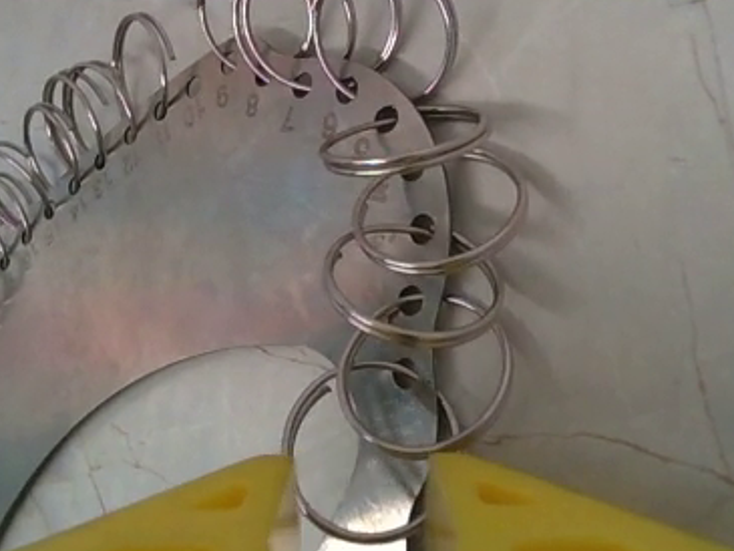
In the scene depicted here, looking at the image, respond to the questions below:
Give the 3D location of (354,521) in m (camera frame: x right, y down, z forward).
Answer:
(-0.002, 0.034, 0.112)

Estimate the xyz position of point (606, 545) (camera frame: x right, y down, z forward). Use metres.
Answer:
(0.021, 0.024, 0.073)

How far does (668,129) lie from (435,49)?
0.038 metres

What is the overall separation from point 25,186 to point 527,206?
126 millimetres

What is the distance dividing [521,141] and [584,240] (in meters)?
0.016

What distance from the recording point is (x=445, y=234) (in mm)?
105

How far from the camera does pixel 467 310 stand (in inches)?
4.18

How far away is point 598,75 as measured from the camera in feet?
0.323

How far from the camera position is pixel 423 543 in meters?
0.106

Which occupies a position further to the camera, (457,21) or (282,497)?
(457,21)

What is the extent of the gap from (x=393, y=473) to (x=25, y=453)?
9.3 cm

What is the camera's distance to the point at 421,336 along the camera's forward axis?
10.5 cm

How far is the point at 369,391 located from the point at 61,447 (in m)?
0.079

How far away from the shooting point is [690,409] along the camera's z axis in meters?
0.088

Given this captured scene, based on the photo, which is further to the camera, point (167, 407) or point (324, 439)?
point (167, 407)

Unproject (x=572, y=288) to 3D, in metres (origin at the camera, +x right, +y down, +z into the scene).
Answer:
(0.025, 0.001, 0.097)

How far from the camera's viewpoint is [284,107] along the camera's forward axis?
12.8cm

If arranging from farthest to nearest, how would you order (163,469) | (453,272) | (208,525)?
(163,469), (453,272), (208,525)

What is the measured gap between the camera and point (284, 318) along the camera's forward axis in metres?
0.125

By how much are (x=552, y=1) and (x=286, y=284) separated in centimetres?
5.8

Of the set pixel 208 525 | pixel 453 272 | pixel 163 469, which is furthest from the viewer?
pixel 163 469

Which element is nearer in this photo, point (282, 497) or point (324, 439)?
point (282, 497)

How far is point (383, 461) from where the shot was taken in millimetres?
110
